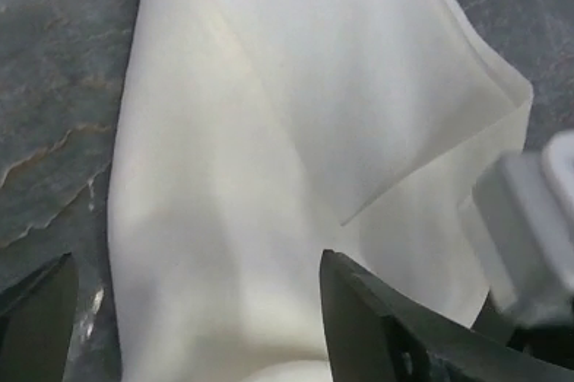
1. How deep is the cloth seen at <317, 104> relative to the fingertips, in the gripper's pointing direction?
~0.136 m
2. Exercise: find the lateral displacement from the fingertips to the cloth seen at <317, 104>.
0.058 m right
